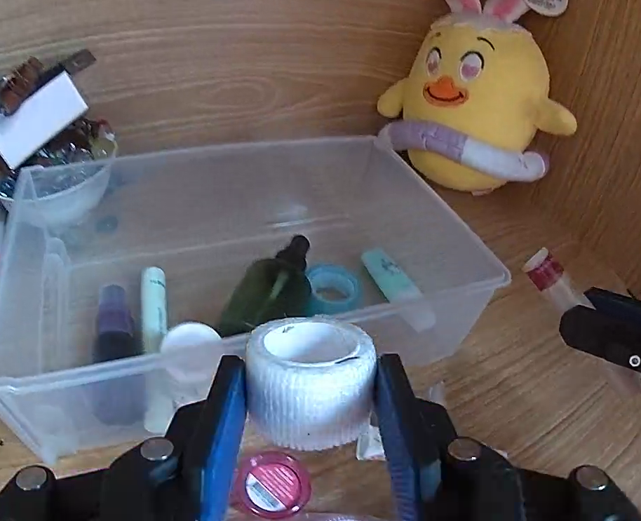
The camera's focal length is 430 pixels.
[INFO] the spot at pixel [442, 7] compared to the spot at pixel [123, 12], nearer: The spot at pixel [123, 12].
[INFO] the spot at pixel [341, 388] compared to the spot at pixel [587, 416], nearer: The spot at pixel [341, 388].
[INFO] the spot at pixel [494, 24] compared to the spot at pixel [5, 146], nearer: The spot at pixel [5, 146].
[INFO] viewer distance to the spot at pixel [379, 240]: 33.5 centimetres.
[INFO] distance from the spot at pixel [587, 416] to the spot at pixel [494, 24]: 33.9 centimetres.
